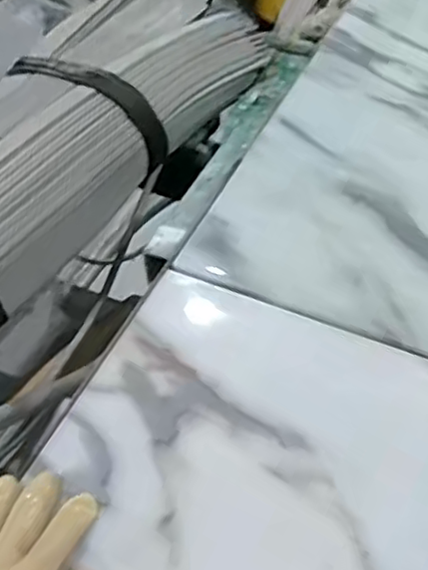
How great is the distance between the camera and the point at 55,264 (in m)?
1.003

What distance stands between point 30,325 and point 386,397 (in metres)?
0.698

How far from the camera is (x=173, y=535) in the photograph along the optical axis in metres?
0.569

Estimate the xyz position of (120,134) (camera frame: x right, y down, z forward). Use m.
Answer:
(-0.143, -0.233, 1.020)

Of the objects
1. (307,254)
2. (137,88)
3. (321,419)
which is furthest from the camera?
(137,88)

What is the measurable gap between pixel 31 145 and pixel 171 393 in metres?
0.495

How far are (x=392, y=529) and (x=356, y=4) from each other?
3.216 feet

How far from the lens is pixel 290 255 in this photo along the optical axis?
2.528 feet

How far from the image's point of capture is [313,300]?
73.6cm

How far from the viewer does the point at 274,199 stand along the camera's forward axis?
835 millimetres

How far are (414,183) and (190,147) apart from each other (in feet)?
1.445

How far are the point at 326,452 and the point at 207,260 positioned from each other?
248mm

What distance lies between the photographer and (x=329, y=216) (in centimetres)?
81.6

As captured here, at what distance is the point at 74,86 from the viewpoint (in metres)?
1.030

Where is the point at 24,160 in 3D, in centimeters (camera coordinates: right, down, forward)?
(-26.9, -17.9, 96.1)

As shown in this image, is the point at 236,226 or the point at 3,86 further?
the point at 3,86

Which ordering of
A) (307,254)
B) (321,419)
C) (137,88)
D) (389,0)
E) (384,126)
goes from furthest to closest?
(389,0), (137,88), (384,126), (307,254), (321,419)

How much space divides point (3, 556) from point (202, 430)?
18.9 cm

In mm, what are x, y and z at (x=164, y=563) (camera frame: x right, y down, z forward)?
(-39, 225, 554)

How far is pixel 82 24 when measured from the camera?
1.153 metres

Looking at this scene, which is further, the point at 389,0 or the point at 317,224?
the point at 389,0

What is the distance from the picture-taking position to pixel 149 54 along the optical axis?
1105 millimetres

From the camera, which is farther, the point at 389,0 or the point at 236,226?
the point at 389,0
